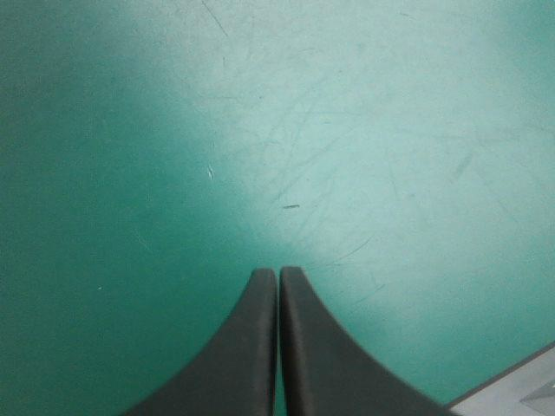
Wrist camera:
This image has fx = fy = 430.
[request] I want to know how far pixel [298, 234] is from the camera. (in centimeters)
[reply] 24.1 centimeters
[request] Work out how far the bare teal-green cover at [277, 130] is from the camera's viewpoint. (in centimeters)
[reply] 25.3 centimeters
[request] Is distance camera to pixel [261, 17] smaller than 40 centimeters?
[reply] yes
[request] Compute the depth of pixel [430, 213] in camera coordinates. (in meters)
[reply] 0.239 meters
